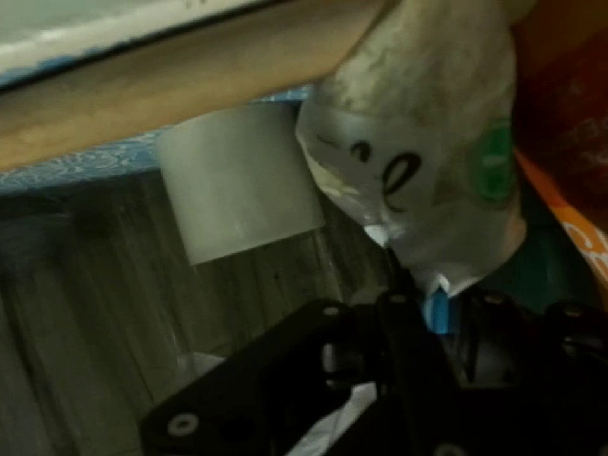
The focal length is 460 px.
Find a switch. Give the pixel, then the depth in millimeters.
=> No switch in view
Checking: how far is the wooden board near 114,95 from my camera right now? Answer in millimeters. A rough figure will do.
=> 96
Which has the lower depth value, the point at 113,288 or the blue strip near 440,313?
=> blue strip near 440,313
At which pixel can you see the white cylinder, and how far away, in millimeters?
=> 240,184, 165 millimeters
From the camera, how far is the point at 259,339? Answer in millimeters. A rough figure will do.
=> 109
